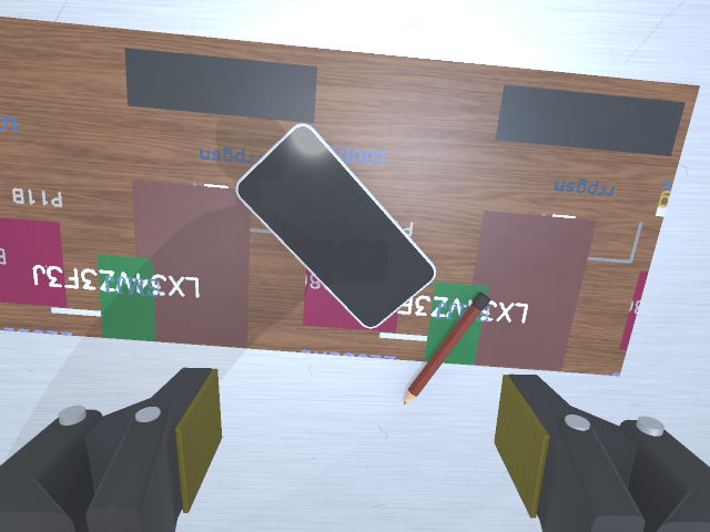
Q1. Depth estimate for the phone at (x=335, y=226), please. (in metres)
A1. 0.304

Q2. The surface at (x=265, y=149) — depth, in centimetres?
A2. 29.8

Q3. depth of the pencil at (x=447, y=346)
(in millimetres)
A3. 328

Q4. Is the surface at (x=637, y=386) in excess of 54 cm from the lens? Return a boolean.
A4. False

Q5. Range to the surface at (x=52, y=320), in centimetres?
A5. 32.9

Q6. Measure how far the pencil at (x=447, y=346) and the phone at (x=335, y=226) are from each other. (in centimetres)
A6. 12.7

